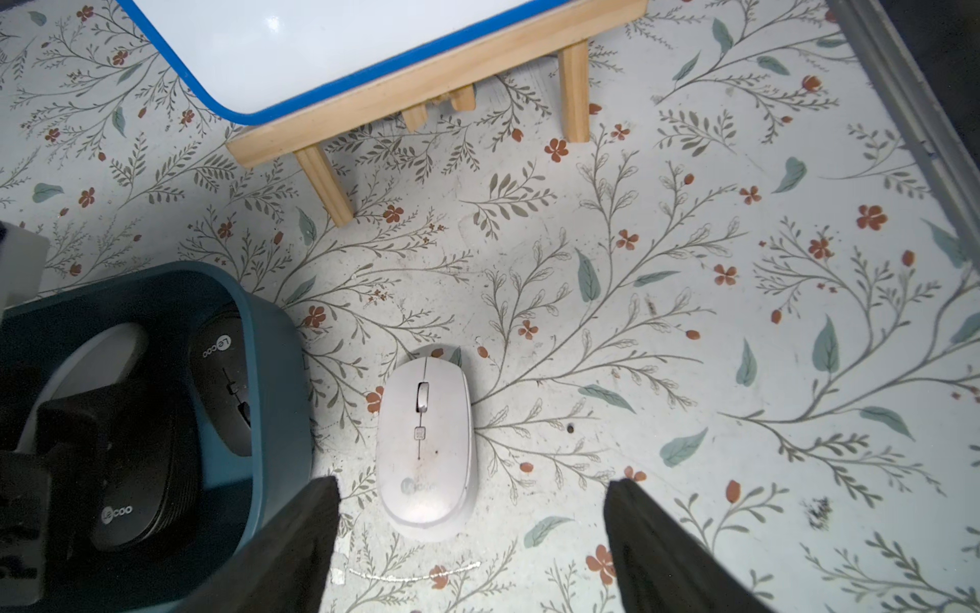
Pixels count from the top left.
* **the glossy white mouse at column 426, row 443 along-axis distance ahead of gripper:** 8 centimetres
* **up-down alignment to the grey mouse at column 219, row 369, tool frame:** 5 centimetres down
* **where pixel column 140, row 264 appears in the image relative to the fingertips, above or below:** above
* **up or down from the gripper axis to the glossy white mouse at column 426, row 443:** down
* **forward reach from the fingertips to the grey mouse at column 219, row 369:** 11 centimetres
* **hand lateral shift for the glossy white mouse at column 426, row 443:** 3 centimetres left
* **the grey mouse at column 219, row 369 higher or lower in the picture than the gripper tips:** higher
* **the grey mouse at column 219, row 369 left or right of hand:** left
